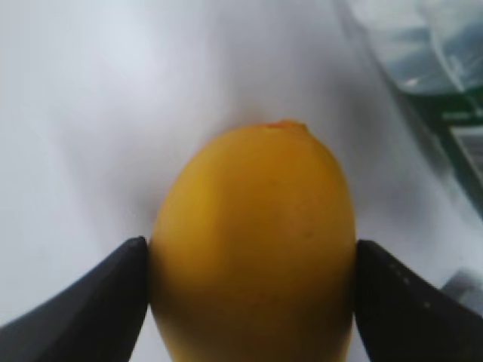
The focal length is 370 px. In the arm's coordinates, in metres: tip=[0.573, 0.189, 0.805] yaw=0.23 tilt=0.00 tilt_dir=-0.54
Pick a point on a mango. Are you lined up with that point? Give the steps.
Mango: pixel (253, 250)
Where the gripper would land: (249, 277)
Gap right in the image ≈ 0.000 m
Gap up in the image ≈ 0.024 m
Image right, in the arm's axes = (cos(yaw), sin(yaw)) = (cos(0.23), sin(0.23)) = (0.974, 0.228)
Image up, in the arm's axes = (-sin(yaw), cos(yaw)) = (-0.228, 0.974)
Move = gap right × image right + gap up × image up = 0.000 × (0.974, 0.228) + 0.024 × (-0.228, 0.974) = (-0.005, 0.023) m
Goal = tip + move = (0.573, 0.189) + (-0.005, 0.023) = (0.568, 0.212) m
Length of the move = √((-0.005)² + 0.023²) = 0.024 m
Lined up (within 0.02 m)? 0.024 ≥ 0.02, so no
